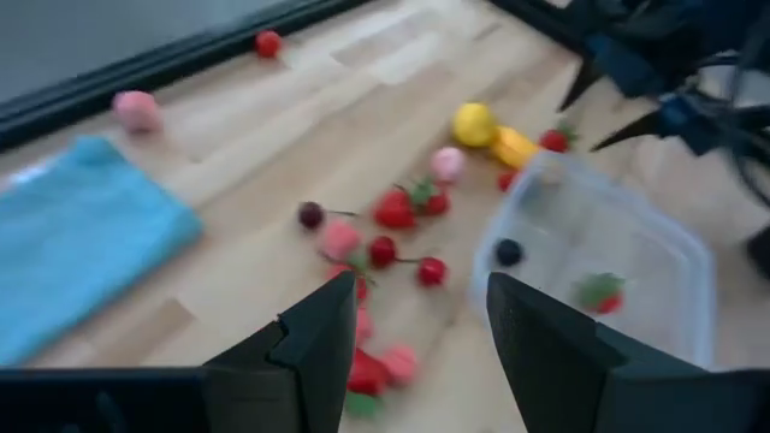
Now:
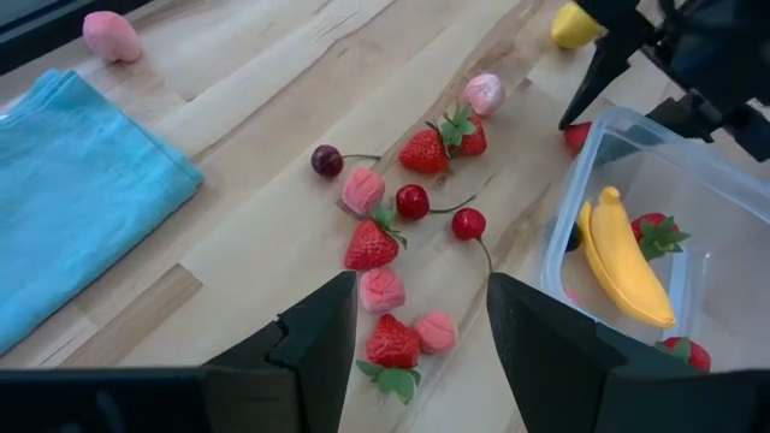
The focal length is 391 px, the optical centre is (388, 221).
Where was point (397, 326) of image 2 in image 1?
[365, 357]
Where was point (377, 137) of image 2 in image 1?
[353, 197]
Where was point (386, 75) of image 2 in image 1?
[365, 146]
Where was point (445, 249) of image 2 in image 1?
[411, 293]
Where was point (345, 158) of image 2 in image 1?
[326, 213]
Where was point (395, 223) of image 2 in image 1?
[367, 269]
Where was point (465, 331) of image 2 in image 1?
[426, 365]
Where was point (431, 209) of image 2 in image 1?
[399, 258]
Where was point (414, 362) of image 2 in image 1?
[380, 390]
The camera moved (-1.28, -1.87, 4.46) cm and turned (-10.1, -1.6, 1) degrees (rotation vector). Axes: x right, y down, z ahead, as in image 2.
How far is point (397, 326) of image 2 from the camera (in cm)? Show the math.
Match in image 1: (365, 357)
Lens distortion: small
Corrected for the turn = (365, 357) rotated by (10.1, 1.6, -1) degrees = (378, 284)
Disparity in y = 284 - 326 = -42 px
Pixels from centre = 284 - 221 = 63 px
Depth = (focal length * move down - pixels from centre * move ahead) / disparity = (391 * (-1.87) - 63 * 4.46) / (-42) = (-731.17 - 280.98) / (-42) = -1012.15 / (-42) = 24.1 cm
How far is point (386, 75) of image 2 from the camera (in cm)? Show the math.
Match in image 1: (365, 146)
Lens distortion: small
Corrected for the turn = (365, 146) rotated by (10.1, 1.6, -1) degrees = (373, 72)
Disparity in x = 373 - 386 = -13 px
Pixels from centre = 373 - 388 = -15 px
Depth = (focal length * move right - pixels from centre * move ahead) / disparity = (391 * (-1.28) - (-15) * 4.46) / (-13) = (-500.48 - (-66.9)) / (-13) = -433.58 / (-13) = 33.4 cm
